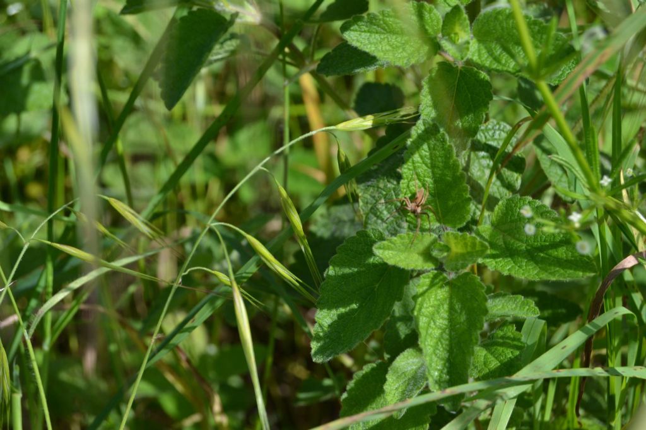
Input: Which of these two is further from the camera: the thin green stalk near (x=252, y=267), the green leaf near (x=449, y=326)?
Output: The thin green stalk.
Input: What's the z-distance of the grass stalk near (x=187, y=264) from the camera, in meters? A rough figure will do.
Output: 0.36 meters.
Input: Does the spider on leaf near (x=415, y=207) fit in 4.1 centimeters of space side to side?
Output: Yep.
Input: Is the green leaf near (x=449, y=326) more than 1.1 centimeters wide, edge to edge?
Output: Yep.
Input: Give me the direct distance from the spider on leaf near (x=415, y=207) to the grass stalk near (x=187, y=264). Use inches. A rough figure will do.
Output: 3 inches.
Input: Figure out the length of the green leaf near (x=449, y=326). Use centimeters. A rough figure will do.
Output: 4 centimeters.
